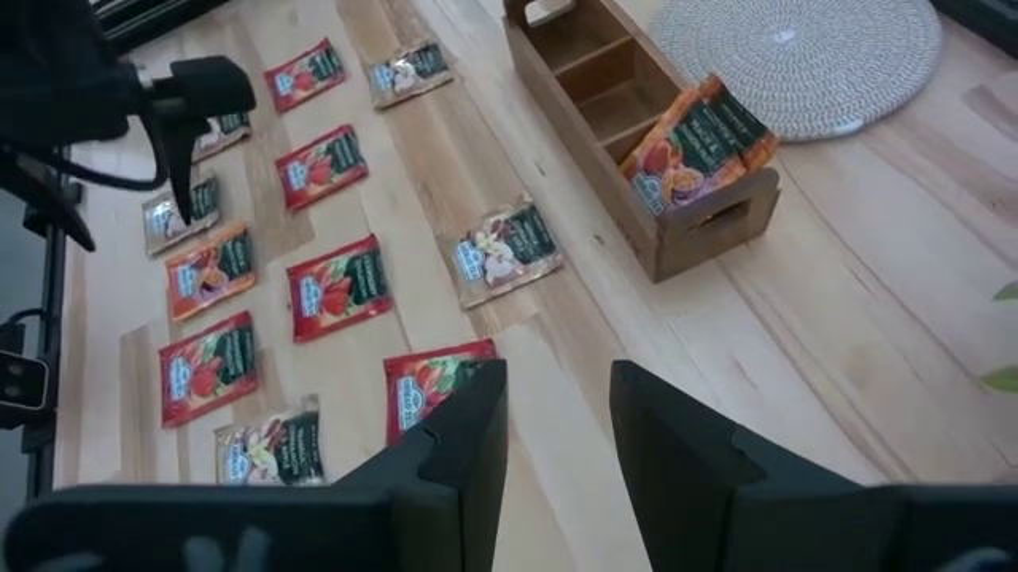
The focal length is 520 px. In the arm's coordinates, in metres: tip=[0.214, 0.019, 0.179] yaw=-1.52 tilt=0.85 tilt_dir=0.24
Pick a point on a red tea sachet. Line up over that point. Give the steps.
Red tea sachet: at (207, 364)
Where the gripper would land: (608, 485)
Error right in the image: about -0.281 m
Error up in the image: about 0.088 m
Image right, in the arm's axes = (cos(yaw), sin(yaw)) = (cos(-1.52), sin(-1.52)) = (0.051, -0.999)
Image up, in the arm's axes = (-sin(yaw), cos(yaw)) = (0.999, 0.051)
Move = error right * image right + error up * image up = -0.281 * (0.051, -0.999) + 0.088 * (0.999, 0.051) = (0.074, 0.285) m
Target = tip + move = (0.214, 0.019) + (0.074, 0.285) = (0.288, 0.304) m
Length of the move = sqrt(0.074^2 + 0.285^2) = 0.294 m
Lined up already (within 0.02 m)? 0.294 >= 0.02, so no
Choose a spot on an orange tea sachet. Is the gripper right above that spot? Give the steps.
Orange tea sachet: at (210, 272)
Where the gripper would land: (608, 485)
Error right in the image: about -0.304 m
Error up in the image: about 0.169 m
Image right, in the arm's axes = (cos(yaw), sin(yaw)) = (cos(-1.52), sin(-1.52)) = (0.051, -0.999)
Image up, in the arm's axes = (-sin(yaw), cos(yaw)) = (0.999, 0.051)
Move = error right * image right + error up * image up = -0.304 * (0.051, -0.999) + 0.169 * (0.999, 0.051) = (0.153, 0.312) m
Target = tip + move = (0.214, 0.019) + (0.153, 0.312) = (0.367, 0.331) m
Length of the move = sqrt(0.153^2 + 0.312^2) = 0.347 m
Lined up (within 0.02 m)? 0.347 >= 0.02, so no
